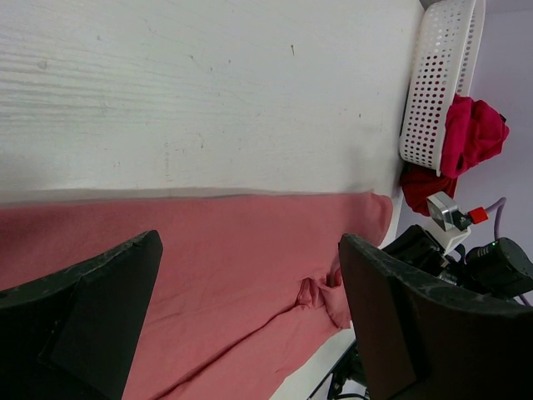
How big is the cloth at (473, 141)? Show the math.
Actual size ≈ 13.3 cm
Opposite edges: (466, 171), (483, 101)
Apparent size = sqrt((483 - 466)^2 + (171 - 101)^2) = 72 px
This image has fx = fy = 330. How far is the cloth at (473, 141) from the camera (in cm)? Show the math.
Distance = focal length * actual size / apparent size = 330 * 13.3 / 72 = 61.0 cm
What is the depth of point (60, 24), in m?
0.154
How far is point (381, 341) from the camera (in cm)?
9.7
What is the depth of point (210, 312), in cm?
29.0
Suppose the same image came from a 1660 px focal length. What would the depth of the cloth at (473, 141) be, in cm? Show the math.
Distance = focal length * actual size / apparent size = 1660 * 13.3 / 72 = 306.6 cm
